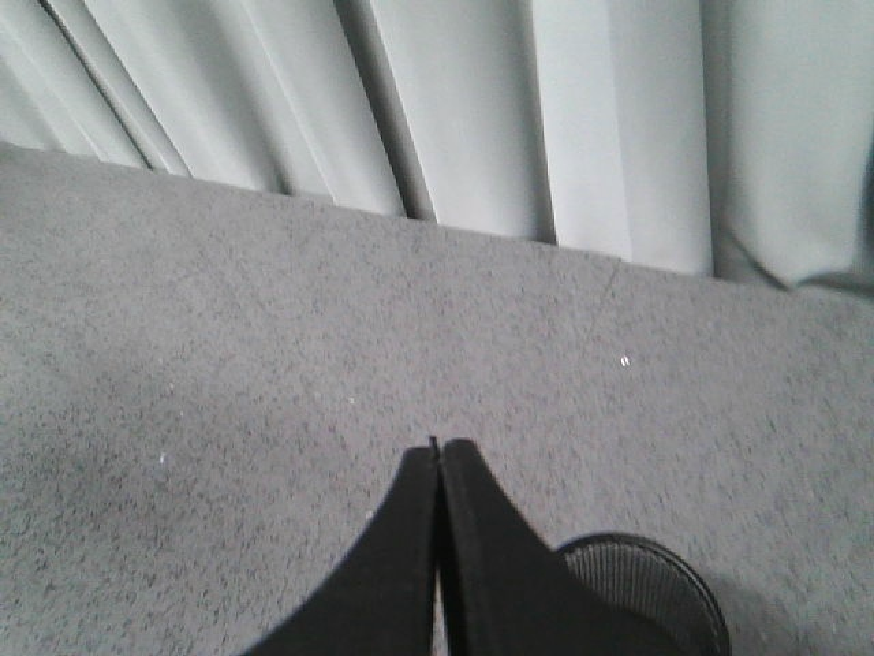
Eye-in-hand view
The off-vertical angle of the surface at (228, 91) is 1°.
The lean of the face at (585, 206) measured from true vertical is 3°.
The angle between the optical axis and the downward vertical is 41°.
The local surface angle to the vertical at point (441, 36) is 1°.
